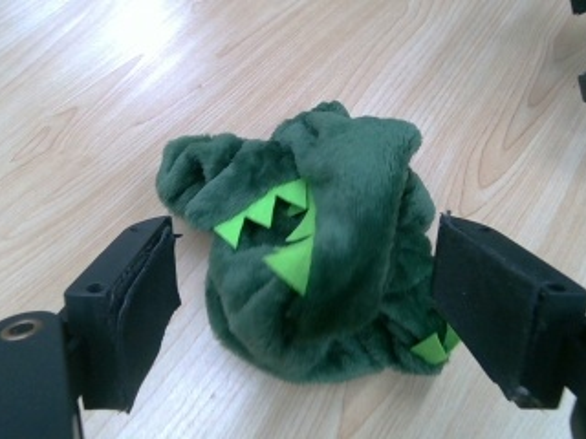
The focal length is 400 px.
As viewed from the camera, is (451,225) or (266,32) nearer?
(451,225)

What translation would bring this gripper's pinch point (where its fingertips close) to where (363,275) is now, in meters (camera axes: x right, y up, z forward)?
(0.023, -0.012, 0.026)

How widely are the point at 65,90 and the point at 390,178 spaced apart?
0.275m

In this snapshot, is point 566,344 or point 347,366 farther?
point 347,366

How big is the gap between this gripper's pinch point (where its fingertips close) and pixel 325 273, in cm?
2.6

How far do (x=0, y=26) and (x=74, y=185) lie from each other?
19.2cm

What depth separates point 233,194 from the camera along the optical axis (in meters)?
0.182

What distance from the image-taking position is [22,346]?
58 mm

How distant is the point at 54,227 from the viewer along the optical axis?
0.805 feet

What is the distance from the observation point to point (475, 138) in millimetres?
291

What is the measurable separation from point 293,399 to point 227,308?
0.271 ft

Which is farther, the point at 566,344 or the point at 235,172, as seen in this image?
the point at 235,172

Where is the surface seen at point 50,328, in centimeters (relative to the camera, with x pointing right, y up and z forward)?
(-4.0, -1.8, 6.2)

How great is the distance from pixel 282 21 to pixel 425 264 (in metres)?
0.255

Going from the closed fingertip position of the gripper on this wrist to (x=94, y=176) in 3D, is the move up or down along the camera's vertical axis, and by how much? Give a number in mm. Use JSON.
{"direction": "up", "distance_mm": 37}

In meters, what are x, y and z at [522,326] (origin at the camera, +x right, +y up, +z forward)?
(0.041, -0.019, 0.074)

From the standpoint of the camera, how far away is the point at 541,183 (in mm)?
276

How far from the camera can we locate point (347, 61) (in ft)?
1.054

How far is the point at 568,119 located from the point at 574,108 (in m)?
0.013

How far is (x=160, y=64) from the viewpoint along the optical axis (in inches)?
12.27

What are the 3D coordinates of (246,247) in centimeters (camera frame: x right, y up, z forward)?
(-2.0, -1.2, 17.1)

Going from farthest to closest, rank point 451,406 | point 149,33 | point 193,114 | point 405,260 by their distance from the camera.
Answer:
1. point 149,33
2. point 193,114
3. point 451,406
4. point 405,260

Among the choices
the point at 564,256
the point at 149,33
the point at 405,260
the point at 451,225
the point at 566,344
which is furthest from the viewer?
the point at 149,33

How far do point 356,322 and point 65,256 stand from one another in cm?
18.9

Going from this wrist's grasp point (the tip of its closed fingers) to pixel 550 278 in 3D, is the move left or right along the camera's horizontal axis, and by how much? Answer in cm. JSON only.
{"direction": "right", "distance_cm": 4.4}

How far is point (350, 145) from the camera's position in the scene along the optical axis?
15.5 centimetres

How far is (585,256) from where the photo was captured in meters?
0.254
